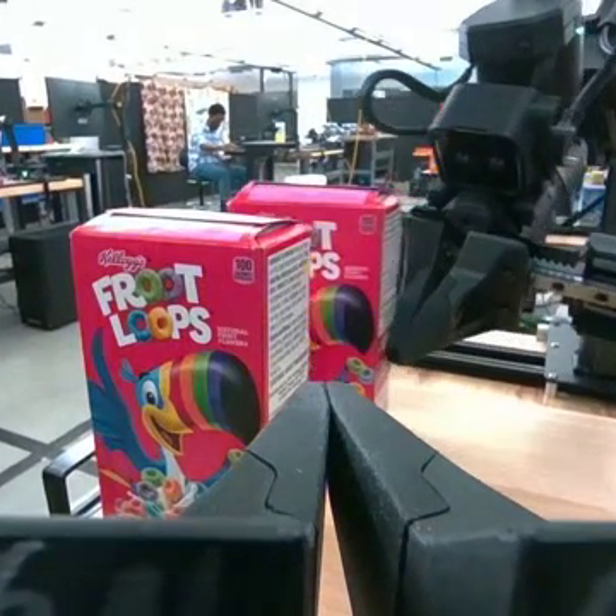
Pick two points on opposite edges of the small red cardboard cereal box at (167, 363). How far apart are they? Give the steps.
True span ≈ 8.4 cm
Opposite edges: (86, 363), (305, 363)
Span in the image = 305 − 86 = 219 px
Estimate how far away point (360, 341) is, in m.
0.248
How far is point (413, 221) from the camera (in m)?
0.308
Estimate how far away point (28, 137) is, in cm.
382.9
